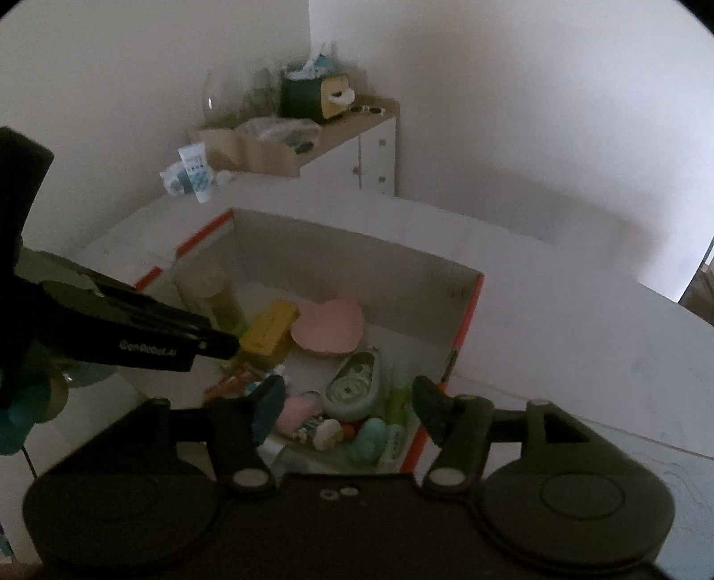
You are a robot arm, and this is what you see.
<question>Estimate the extra distance from the camera to the white cabinet seen at [375, 152] compared with the surface at [98, 385]. (Unit: mm) Just the number.</question>
<answer>638</answer>
<question>Estimate the extra distance from the camera to the surface at [429, 196] compared with the surface at [593, 426]. (Unit: mm) Just the number.</question>
<answer>926</answer>
<question>Estimate the extra distance from the camera to the surface at [258, 190] compared with the heart dish seen at [330, 330]. (Unit: mm) Just the number.</question>
<answer>289</answer>
<question>Estimate the extra distance from the camera to the surface at [183, 196] compared with the surface at [374, 334]. (Unit: mm) Just the number.</question>
<answer>282</answer>
<question>Could you estimate how far the surface at [171, 51] is from the camera (mm)? Just the number.</question>
<answer>525</answer>
<question>Roughly how far is the heart dish seen at [330, 330] from the white cabinet seen at [375, 152] in the actual scene (mm)? Just the number.</question>
<answer>794</answer>
